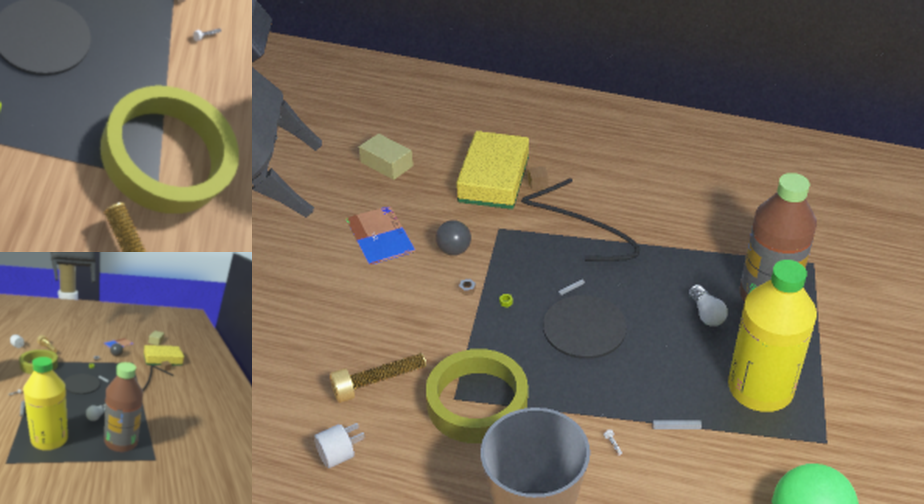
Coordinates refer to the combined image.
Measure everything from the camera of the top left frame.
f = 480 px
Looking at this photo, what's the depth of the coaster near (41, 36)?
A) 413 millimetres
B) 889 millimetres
A
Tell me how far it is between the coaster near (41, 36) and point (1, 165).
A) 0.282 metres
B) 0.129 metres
B
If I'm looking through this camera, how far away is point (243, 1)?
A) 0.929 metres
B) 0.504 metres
B
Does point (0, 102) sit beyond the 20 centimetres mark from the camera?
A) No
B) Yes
B
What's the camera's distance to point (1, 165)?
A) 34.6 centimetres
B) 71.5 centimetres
A
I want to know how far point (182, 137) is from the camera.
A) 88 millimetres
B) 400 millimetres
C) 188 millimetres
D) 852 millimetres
B
